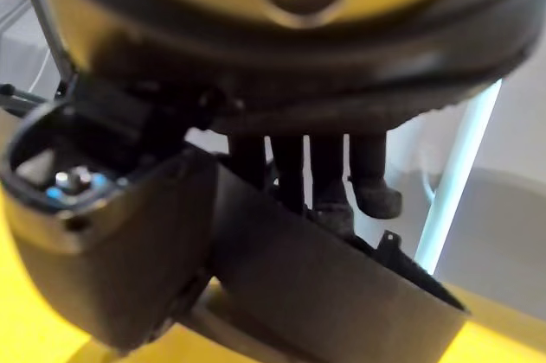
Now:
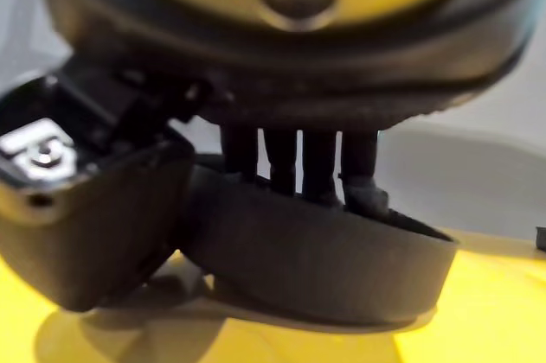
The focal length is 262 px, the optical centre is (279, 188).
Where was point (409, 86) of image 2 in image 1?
on the gripper
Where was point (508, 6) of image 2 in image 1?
on the gripper
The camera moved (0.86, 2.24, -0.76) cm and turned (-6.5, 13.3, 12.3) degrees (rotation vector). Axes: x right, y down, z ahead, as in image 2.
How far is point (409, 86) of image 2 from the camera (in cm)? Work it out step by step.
Same point in image 1: it moves with the camera, so can't triangulate
Depth by eye: about 5.9 cm
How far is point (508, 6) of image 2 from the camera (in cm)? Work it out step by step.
Same point in image 1: it moves with the camera, so can't triangulate
Depth by eye: about 4.5 cm
